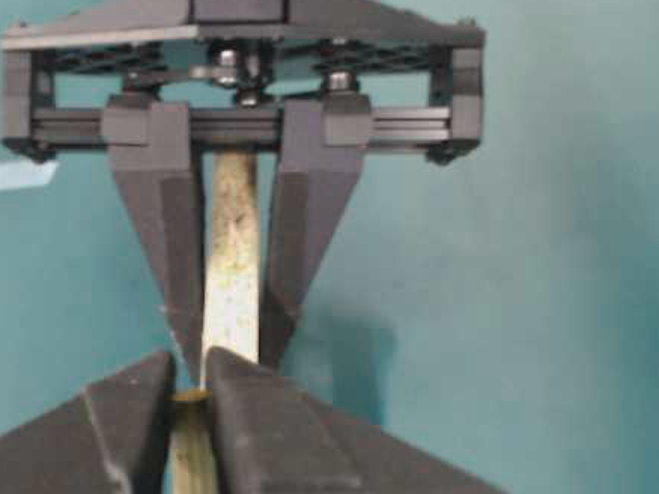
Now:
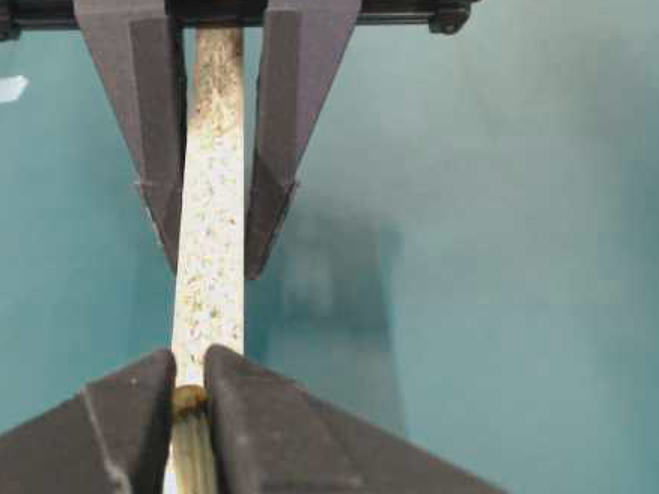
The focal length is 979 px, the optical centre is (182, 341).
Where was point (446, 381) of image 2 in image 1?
hidden
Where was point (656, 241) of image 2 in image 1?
[629, 351]
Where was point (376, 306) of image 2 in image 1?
[371, 405]
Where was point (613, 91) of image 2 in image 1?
[598, 196]
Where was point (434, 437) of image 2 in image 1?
out of view
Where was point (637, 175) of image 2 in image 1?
[615, 283]
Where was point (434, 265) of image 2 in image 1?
[425, 366]
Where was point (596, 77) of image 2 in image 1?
[584, 182]
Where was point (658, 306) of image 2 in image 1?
[626, 415]
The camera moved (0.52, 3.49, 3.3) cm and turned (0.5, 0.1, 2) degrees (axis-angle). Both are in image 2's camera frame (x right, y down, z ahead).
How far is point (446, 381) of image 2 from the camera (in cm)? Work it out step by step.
Match in image 1: hidden, so can't triangulate
Depth ≈ 29.8 cm
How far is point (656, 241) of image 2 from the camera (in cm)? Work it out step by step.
Match in image 1: (629, 351)
Lens distortion: small
With the camera's turn undone = (629, 351) rotated by (-0.5, -0.1, -2) degrees = (627, 344)
Disparity in y = 344 - 241 = 103 px
Pixels from centre = 344 - 341 = 3 px
Depth = (focal length · move down - pixels from centre · move ahead) / disparity = (979 · 3.49 - 3 · 3.3) / 103 = (3416.71 - 9.9) / 103 = 3406.81 / 103 = 33.1 cm
